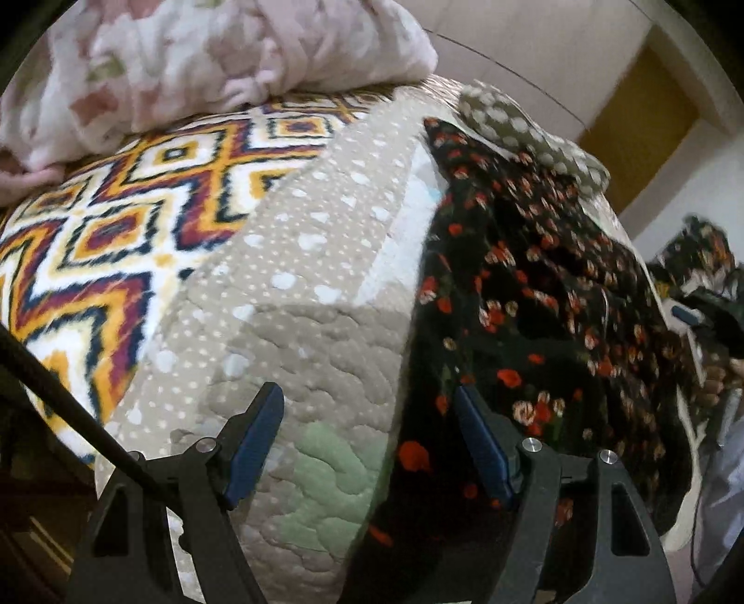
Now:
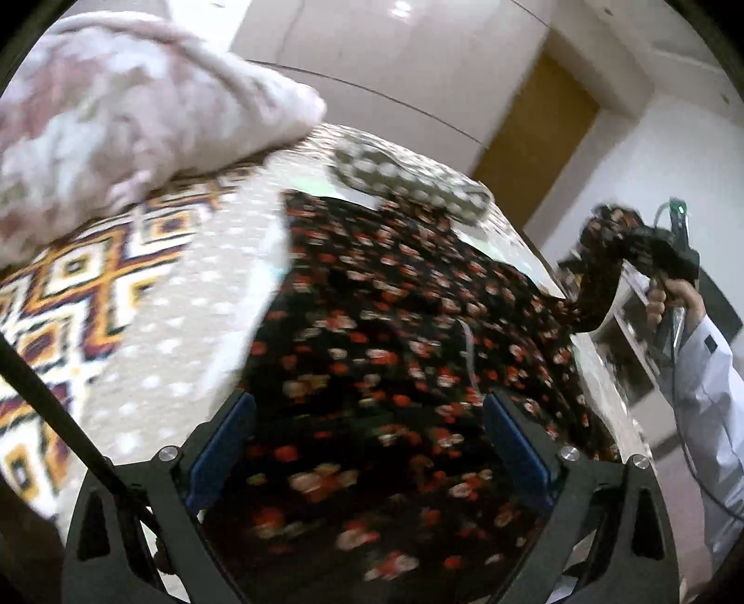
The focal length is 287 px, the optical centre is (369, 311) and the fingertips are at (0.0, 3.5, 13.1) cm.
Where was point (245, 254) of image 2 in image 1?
[396, 166]
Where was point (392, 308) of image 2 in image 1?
[544, 255]
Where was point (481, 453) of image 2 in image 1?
[620, 426]
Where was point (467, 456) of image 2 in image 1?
[607, 422]
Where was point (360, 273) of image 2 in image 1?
[523, 210]
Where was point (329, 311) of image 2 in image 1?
[495, 242]
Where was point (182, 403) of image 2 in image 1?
[329, 313]
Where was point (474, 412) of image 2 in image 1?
[612, 380]
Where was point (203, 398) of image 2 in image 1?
[363, 309]
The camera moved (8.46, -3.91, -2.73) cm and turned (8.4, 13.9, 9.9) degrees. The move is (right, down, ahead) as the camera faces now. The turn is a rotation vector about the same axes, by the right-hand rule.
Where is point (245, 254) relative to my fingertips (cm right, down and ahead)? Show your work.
Same point in image 1: (396, 166)
Lens distortion: too large to triangulate
Depth ≈ 31.6 cm
Right of the camera ≈ -14.9 cm
Down from the camera ≈ -6.9 cm
From the fingertips = (right, down, depth) − fingertips = (-14.9, -6.9, 31.6) − (0.0, 3.5, 13.1) = (-14.9, -10.4, 18.5) cm
Between the fingers? no
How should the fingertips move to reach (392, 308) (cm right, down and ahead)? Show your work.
Same point in image 1: (544, 255)
Lens distortion: too large to triangulate
Depth ≈ 32.2 cm
Right of the camera = (x − centre x) × depth / focal length = (392 − 369) × 32.2 / 287 = 2.6 cm
Down from the camera = (y − centre y) × depth / focal length = (308 − 311) × 32.2 / 287 = -0.3 cm
From the fingertips = (right, down, depth) − fingertips = (2.6, -0.3, 32.2) − (0.0, 3.5, 13.1) = (2.6, -3.8, 19.1) cm
Between the fingers? no
